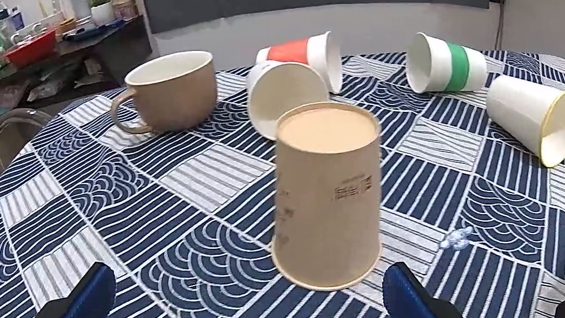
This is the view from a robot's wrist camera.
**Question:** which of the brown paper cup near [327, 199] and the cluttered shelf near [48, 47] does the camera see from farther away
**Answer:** the cluttered shelf

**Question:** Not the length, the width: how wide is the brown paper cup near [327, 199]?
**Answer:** 54 mm

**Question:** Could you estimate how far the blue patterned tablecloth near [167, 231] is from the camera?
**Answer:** 238 mm

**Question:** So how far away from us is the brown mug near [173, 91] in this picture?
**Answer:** 319 mm

